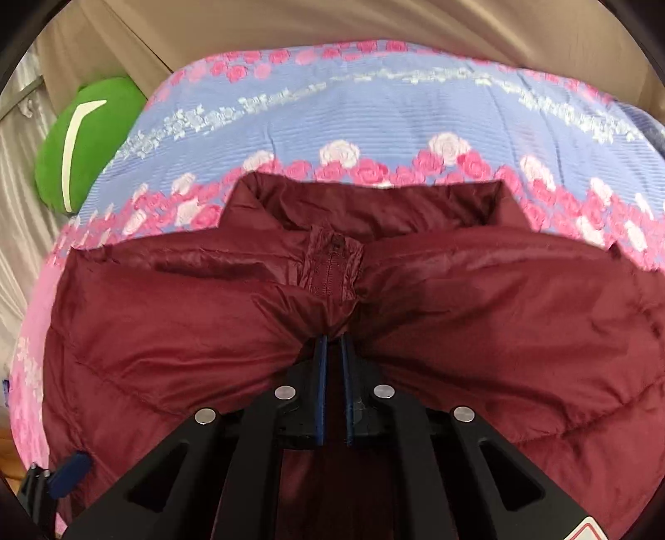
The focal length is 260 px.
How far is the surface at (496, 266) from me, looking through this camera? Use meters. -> 0.114
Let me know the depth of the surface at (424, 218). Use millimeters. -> 148
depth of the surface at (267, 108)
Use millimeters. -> 278
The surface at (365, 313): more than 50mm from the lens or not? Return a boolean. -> True
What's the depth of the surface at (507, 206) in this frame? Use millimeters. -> 139
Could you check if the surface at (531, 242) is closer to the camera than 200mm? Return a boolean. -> True
